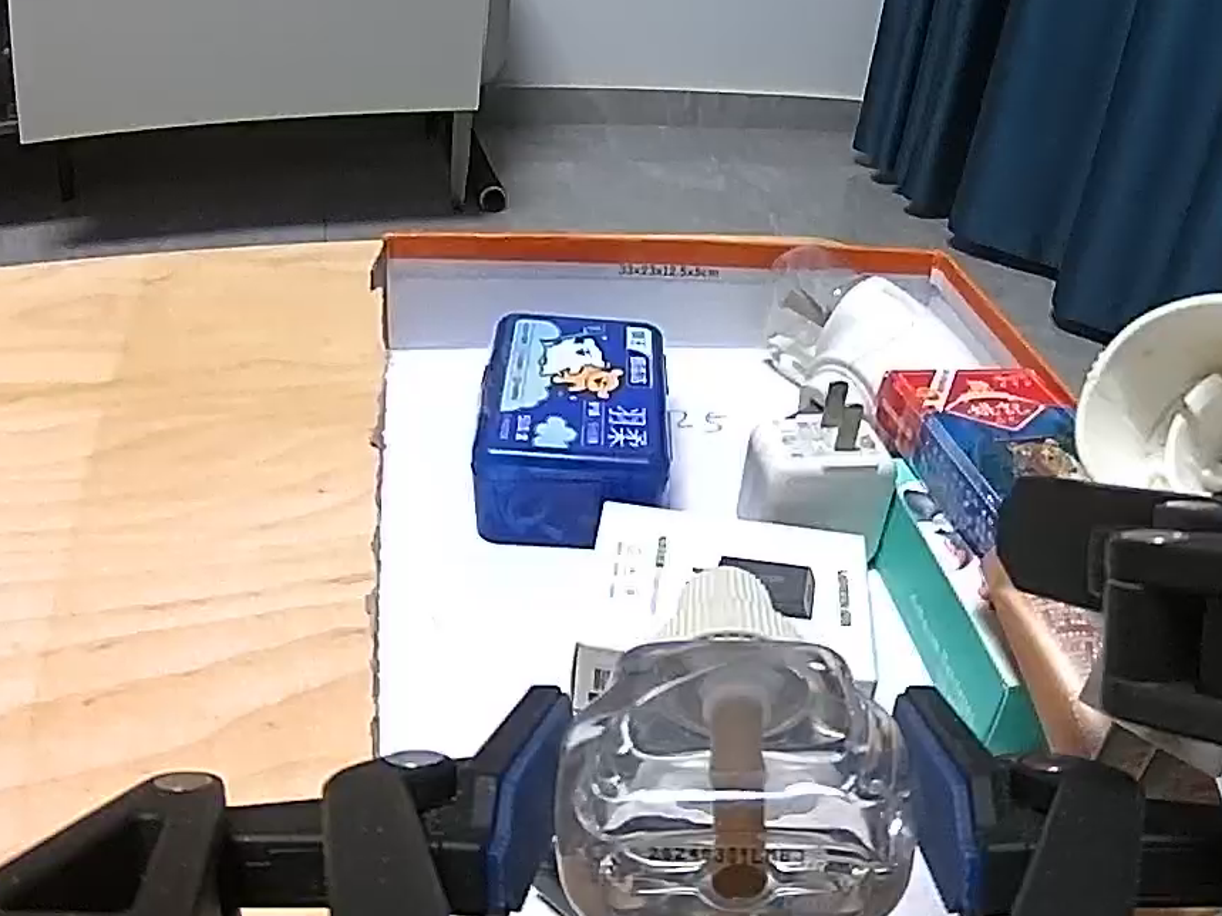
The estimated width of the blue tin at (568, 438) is 58 mm.
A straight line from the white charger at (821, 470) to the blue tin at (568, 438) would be 75 mm long.
